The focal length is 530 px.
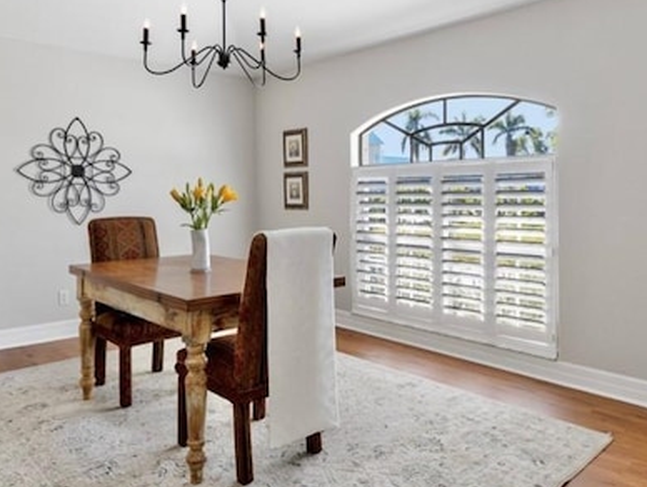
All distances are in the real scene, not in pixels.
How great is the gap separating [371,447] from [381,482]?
0.30 metres

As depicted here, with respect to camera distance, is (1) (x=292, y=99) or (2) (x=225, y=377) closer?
(2) (x=225, y=377)

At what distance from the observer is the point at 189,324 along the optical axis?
7.18 feet

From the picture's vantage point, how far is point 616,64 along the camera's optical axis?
2986 millimetres

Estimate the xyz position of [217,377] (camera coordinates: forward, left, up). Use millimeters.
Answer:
(2320, 450, -563)

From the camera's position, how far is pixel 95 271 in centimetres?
290

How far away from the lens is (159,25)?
4.34 m

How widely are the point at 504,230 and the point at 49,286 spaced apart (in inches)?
145

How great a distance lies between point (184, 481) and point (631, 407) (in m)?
2.40

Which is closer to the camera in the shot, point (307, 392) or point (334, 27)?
point (307, 392)

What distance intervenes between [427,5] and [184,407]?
2984 mm

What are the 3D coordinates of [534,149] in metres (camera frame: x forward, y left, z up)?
(3.49, -1.43, 0.64)

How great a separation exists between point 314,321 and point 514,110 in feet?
7.36

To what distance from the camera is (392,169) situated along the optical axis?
4321 mm

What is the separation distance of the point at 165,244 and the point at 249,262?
3190mm

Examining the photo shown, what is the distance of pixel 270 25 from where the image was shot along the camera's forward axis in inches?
169

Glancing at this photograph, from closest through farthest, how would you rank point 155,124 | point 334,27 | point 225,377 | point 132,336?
1. point 225,377
2. point 132,336
3. point 334,27
4. point 155,124

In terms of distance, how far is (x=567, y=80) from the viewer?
126 inches

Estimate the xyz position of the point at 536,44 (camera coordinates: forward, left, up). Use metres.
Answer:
(3.33, -1.40, 1.32)

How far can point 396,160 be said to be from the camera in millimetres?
4379

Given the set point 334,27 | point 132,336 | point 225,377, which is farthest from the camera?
point 334,27

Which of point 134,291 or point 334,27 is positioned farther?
point 334,27

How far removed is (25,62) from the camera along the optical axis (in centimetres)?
421
